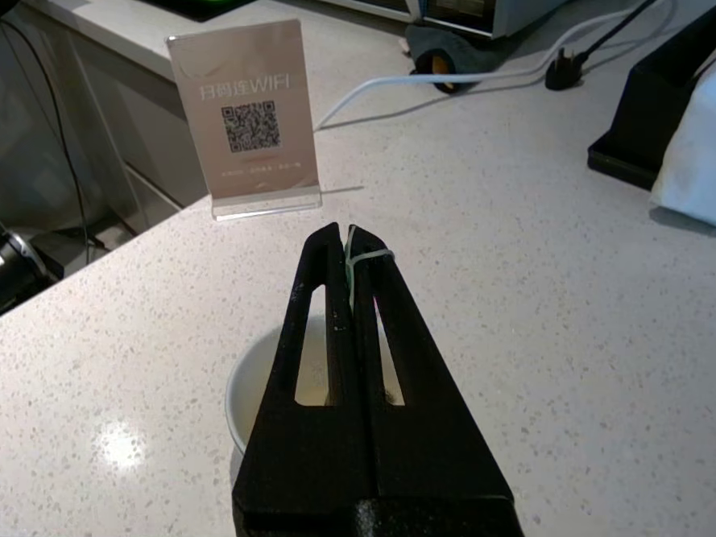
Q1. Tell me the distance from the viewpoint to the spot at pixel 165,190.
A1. approx. 115.2 cm

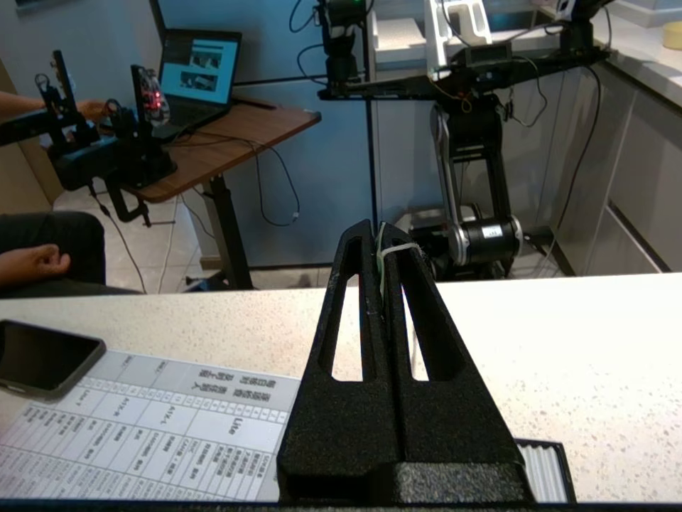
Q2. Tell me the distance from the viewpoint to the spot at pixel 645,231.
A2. approx. 122.3 cm

